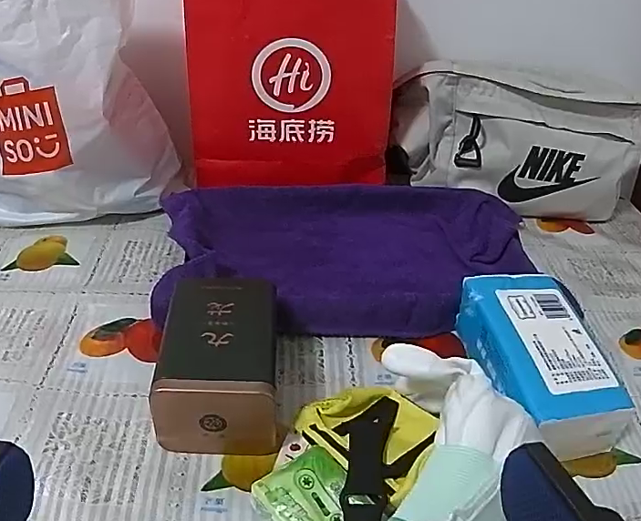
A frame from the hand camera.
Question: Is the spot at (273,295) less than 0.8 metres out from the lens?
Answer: yes

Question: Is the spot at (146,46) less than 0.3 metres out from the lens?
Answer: no

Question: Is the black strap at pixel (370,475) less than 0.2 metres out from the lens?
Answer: no

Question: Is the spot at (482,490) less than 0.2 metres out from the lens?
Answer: no

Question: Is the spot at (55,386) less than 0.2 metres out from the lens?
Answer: no

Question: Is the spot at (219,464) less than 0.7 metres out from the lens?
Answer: yes

